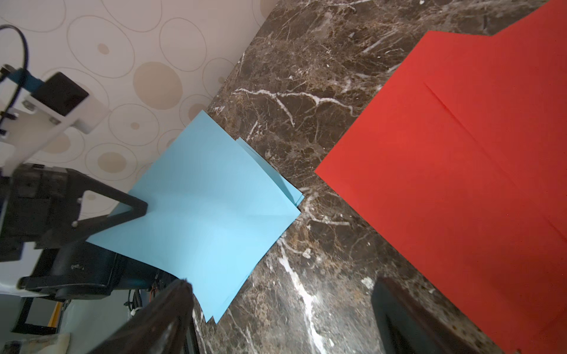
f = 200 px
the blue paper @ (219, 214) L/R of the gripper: left
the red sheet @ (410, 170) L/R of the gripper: right
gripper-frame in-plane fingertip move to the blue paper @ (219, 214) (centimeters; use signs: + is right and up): -8, -7
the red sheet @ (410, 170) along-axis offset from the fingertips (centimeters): 10
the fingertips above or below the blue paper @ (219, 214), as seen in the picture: below
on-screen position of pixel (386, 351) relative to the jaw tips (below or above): below
